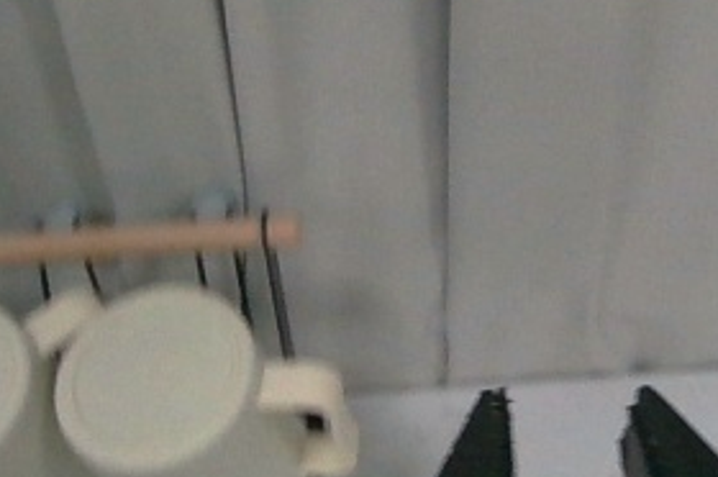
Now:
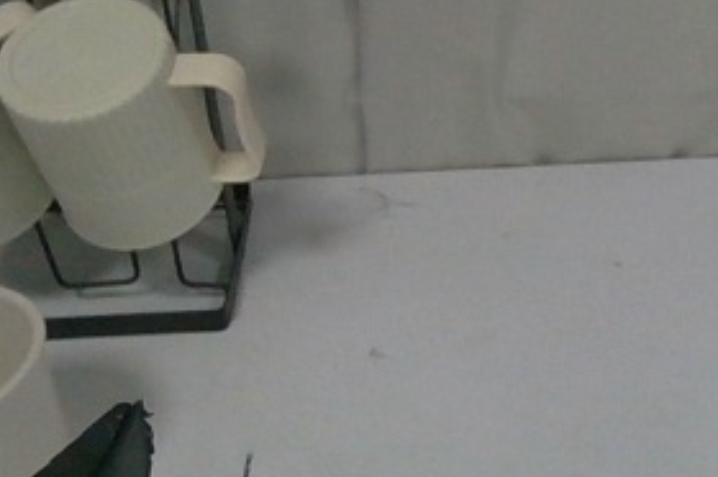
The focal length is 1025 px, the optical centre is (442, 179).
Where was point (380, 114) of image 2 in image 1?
[466, 332]
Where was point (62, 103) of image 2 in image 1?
[137, 443]
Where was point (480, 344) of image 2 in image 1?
out of view
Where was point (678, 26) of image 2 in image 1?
out of view
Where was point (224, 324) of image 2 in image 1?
out of view
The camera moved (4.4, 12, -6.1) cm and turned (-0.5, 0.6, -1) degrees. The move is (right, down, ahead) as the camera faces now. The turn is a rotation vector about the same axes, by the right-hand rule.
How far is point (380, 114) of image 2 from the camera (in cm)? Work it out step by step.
Match in image 1: (466, 332)
Lens distortion: small
Corrected for the turn = (466, 332) rotated by (0.5, -0.6, 1) degrees = (453, 323)
Shift in y = 323 - 114 = 209 px
Pixels from centre = 323 - 179 = 144 px
Depth = (focal length * move down - pixels from centre * move ahead) / shift = (1025 * 12 - 144 * (-6.1)) / 209 = (12300 - (-878.4)) / 209 = 13178.4 / 209 = 63.1 cm
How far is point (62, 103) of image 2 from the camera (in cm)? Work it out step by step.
Match in image 1: (137, 443)
Lens distortion: small
Corrected for the turn = (137, 443) rotated by (0.5, -0.6, 1) degrees = (121, 429)
Shift in y = 429 - 103 = 326 px
Pixels from centre = 429 - 179 = 250 px
Depth = (focal length * move down - pixels from centre * move ahead) / shift = (1025 * 12 - 250 * (-6.1)) / 326 = (12300 - (-1525)) / 326 = 13825 / 326 = 42.4 cm
